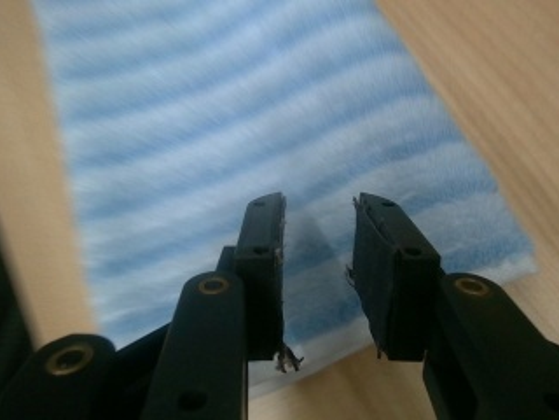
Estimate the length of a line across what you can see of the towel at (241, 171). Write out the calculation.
Actual size: about 15.8 cm
Opposite edges: (73, 205), (459, 129)
Size in the image = sqrt((459 - 73)^2 + (205 - 129)^2) = 393 px
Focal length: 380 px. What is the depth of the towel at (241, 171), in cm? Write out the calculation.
Depth = focal length * actual size / size in the image = 380 * 15.8 / 393 = 15.3 cm
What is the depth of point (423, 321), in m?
0.076
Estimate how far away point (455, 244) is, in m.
0.125
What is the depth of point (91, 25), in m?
0.177
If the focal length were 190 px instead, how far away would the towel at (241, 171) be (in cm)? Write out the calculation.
Depth = focal length * actual size / size in the image = 190 * 15.8 / 393 = 7.6 cm
